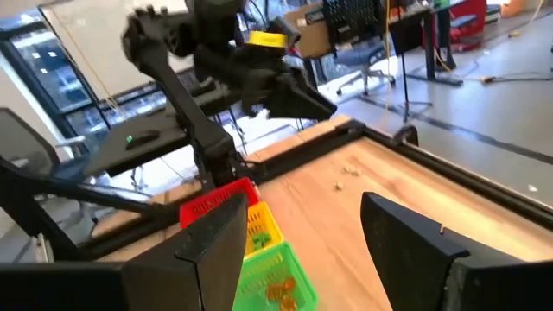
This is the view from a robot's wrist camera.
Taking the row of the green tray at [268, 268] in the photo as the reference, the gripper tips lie above it.
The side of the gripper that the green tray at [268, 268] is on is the left.
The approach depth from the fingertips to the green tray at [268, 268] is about 22.8 cm.
